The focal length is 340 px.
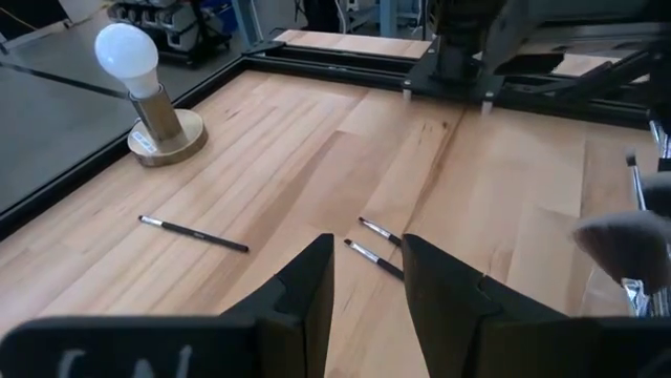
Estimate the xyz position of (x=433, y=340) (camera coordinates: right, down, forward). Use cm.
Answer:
(2.3, 3.6, 8.1)

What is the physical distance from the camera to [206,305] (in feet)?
0.928

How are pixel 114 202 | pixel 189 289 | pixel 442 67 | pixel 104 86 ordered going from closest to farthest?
pixel 189 289 < pixel 114 202 < pixel 442 67 < pixel 104 86

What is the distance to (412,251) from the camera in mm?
94

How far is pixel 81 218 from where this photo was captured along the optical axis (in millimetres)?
375

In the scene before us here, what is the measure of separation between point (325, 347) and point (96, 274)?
324 millimetres

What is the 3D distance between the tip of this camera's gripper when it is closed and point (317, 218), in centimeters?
23.0

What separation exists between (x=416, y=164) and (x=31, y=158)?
2.512 metres

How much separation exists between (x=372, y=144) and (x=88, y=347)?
0.391 m

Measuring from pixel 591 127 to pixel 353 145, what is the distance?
277mm

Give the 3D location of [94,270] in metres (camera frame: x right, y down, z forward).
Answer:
(-0.233, 0.075, 0.322)

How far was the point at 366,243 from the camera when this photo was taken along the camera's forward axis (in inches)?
12.20

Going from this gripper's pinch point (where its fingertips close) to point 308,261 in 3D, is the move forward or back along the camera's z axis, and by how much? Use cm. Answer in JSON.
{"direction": "back", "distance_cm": 2.8}

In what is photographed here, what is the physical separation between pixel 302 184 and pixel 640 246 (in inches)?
11.35

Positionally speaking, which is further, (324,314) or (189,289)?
(189,289)

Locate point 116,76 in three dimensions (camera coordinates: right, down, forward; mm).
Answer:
(-239, -125, 363)

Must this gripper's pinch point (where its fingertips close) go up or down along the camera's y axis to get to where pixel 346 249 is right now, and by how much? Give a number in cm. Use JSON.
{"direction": "down", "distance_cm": 3.3}

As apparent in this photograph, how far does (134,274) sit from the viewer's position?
312mm

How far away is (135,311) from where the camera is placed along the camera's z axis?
0.285m

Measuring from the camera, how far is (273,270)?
0.983 feet

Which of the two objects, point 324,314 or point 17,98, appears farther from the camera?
point 17,98

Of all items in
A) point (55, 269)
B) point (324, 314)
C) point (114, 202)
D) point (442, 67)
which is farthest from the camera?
point (442, 67)

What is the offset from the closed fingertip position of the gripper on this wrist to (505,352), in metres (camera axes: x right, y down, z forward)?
(0.016, 0.006, -0.057)

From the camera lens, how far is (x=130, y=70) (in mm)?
359

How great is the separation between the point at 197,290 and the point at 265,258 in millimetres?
63

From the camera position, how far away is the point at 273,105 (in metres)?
0.508

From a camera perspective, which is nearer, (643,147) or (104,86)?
(643,147)
